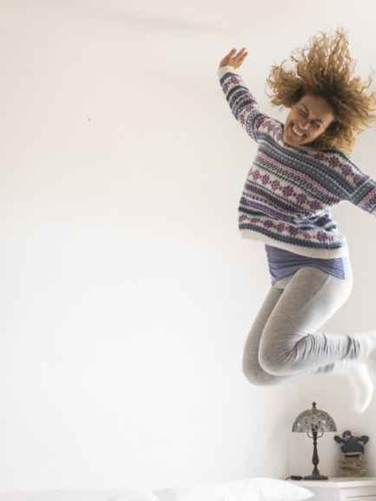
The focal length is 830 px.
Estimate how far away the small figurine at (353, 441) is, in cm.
427.3
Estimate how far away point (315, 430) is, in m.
4.180
